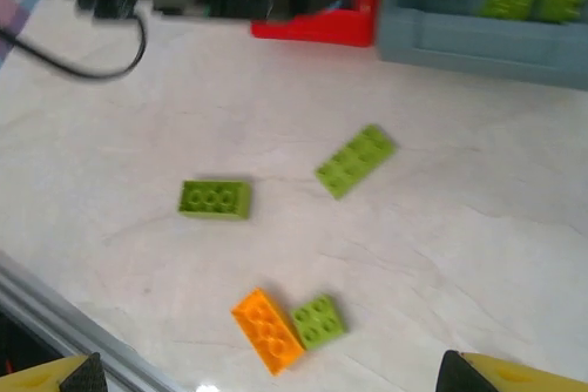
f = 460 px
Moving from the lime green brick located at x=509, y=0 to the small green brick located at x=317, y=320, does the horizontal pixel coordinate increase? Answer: No
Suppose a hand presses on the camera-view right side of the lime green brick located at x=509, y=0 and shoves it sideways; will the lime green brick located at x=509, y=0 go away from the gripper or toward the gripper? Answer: Toward the gripper
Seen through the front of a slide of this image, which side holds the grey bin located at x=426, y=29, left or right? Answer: Right
